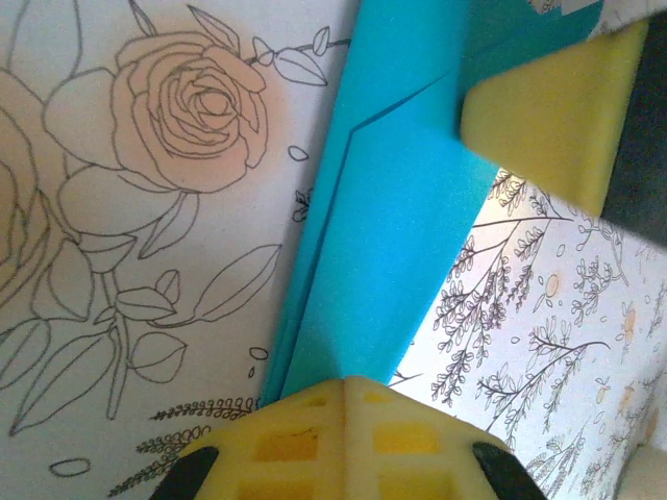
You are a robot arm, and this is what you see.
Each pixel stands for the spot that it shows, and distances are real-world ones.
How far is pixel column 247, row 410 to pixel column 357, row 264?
Approx. 3.8 centimetres
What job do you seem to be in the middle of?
Folding a sheet of paper
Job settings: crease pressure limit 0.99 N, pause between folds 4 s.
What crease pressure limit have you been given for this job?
0.99 N
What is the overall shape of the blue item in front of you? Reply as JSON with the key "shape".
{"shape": "long flat strip"}
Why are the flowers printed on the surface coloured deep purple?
They aren't purple; they're pale peach
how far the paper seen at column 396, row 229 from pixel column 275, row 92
Approx. 4.1 centimetres
